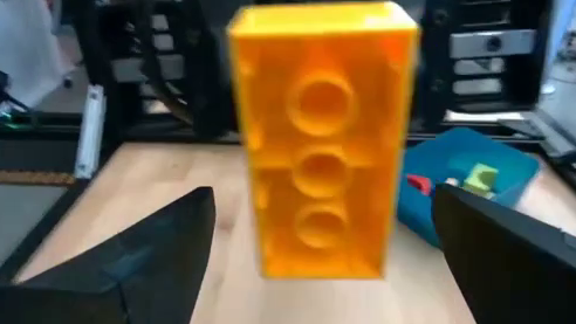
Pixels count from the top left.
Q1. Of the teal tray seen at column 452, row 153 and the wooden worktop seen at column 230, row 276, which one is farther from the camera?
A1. The teal tray

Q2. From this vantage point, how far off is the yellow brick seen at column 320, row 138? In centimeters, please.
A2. 7.2 centimeters

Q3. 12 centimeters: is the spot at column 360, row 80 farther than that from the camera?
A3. No

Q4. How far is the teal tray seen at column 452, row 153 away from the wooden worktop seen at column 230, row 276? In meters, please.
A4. 0.390 meters

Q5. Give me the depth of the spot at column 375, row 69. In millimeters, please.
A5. 65 millimeters

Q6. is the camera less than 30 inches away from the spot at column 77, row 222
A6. Yes

